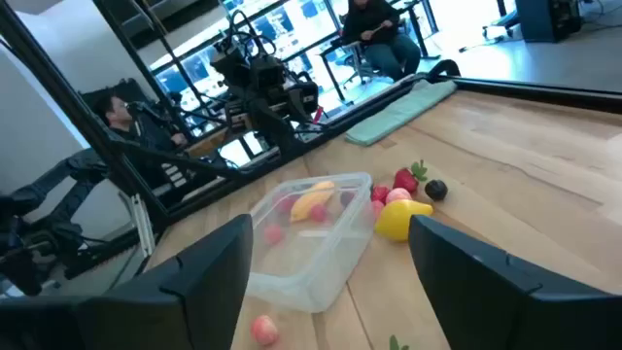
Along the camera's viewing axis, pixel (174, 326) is 0.054 m out.
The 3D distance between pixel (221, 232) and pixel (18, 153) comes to 3.523 m.
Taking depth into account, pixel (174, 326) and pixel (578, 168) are 0.394 m apart.
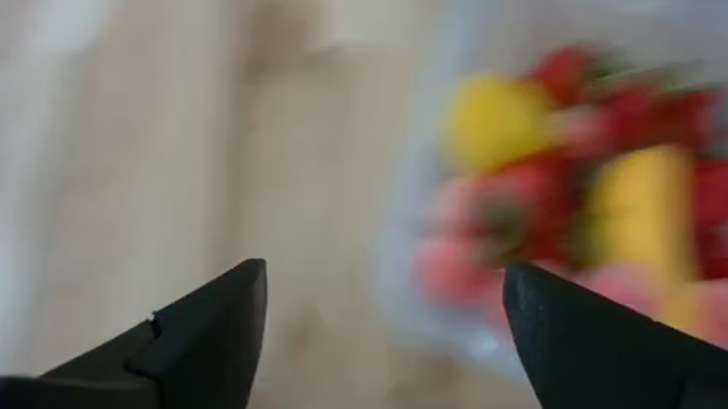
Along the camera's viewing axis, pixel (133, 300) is 0.235 m out.
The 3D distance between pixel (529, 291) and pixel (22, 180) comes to 0.274 m.
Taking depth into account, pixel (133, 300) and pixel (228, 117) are 0.107 m apart.
